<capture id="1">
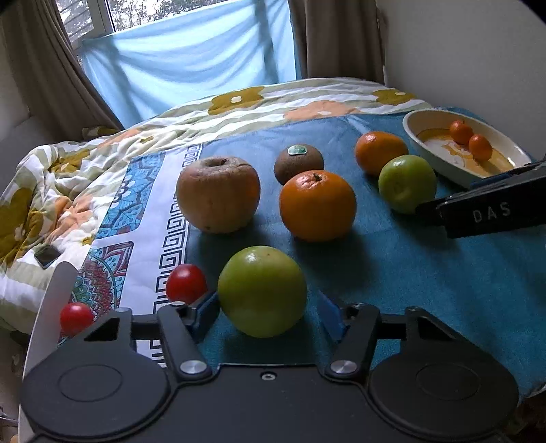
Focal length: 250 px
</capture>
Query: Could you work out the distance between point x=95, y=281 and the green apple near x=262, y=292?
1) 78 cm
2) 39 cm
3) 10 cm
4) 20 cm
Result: 4
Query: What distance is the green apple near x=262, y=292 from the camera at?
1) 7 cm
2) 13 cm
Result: 2
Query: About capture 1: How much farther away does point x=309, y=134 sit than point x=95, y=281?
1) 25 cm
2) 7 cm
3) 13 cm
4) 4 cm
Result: 3
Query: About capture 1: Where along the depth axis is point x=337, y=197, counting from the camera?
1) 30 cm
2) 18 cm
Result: 2
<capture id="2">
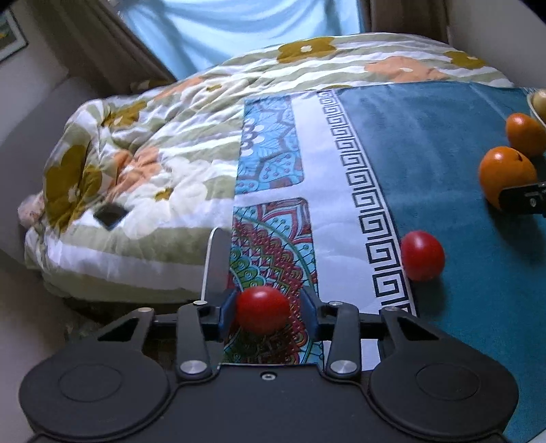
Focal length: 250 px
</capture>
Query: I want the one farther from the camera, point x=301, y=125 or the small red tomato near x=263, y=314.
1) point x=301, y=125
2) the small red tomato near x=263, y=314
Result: 1
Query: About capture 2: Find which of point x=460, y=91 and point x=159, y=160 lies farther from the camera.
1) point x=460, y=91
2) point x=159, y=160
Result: 2
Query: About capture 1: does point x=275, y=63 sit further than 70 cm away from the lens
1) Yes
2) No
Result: 1
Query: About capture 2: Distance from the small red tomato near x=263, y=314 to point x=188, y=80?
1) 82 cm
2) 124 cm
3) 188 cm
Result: 2
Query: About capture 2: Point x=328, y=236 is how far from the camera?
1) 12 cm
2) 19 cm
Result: 2
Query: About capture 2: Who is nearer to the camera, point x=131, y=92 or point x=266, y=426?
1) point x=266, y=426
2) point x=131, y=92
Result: 1
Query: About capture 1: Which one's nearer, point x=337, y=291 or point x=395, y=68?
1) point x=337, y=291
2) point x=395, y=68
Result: 1
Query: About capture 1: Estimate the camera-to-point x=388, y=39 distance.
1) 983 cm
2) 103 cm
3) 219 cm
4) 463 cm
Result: 2
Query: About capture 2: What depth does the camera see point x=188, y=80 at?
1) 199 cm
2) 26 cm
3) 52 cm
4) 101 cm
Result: 4
